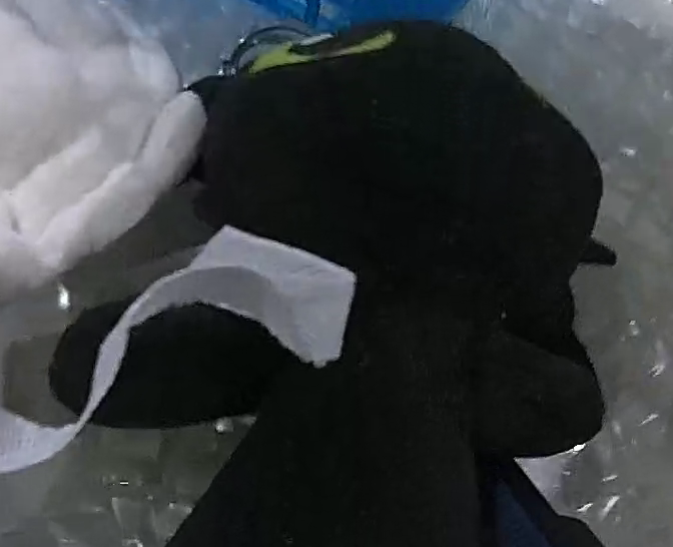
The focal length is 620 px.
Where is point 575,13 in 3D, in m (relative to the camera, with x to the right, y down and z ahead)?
(0.074, -0.075, 0.161)

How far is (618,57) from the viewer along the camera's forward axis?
15.9cm

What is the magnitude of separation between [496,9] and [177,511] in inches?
5.65

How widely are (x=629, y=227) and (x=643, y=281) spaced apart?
13 millimetres

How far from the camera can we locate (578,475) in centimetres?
11.8

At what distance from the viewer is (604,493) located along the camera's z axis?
0.388 feet

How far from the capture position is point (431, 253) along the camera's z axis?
0.296 feet

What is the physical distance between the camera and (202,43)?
0.128 meters

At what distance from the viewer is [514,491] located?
0.312 feet

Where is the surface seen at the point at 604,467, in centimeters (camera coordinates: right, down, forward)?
(6.0, 4.1, 12.0)

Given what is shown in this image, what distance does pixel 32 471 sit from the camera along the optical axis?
9.4 centimetres

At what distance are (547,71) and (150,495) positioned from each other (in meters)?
0.136

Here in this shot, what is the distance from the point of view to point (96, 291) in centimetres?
10.5

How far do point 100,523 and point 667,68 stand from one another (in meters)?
0.194

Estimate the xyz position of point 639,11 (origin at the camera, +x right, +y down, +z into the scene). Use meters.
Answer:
(0.103, -0.083, 0.171)

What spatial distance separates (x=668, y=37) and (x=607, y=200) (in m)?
0.080

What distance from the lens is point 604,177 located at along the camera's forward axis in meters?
0.143
